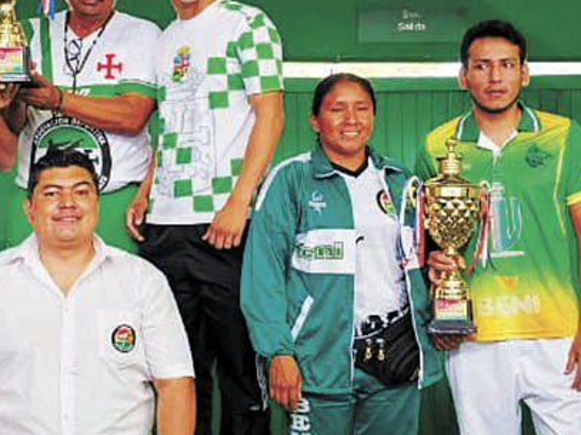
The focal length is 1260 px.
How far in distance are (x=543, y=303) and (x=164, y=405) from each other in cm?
147

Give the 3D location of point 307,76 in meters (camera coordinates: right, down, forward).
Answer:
(0.08, -0.70, 6.38)

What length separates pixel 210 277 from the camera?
167 inches

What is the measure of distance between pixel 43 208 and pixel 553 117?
1.97m

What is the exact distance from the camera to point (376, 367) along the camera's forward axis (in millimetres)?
4290

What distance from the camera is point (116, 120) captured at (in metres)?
4.19

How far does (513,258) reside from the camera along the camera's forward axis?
4426mm

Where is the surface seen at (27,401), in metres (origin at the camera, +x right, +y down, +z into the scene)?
(-0.73, 0.52, 3.49)

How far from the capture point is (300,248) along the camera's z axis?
4.25 m

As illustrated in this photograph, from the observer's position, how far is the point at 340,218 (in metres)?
4.26

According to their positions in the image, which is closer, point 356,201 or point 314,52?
point 356,201

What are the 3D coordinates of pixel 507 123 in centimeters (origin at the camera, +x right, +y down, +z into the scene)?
(73, -32, 451)

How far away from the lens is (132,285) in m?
3.60

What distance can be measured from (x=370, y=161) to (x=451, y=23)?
2.33 m

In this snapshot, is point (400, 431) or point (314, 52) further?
point (314, 52)

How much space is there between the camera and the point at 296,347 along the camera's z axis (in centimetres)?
424

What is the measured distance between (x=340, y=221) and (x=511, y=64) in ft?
2.65

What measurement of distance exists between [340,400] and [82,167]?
1.30 metres

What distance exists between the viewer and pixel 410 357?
4.31 metres

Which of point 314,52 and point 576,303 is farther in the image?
point 314,52

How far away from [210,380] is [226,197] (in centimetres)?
65
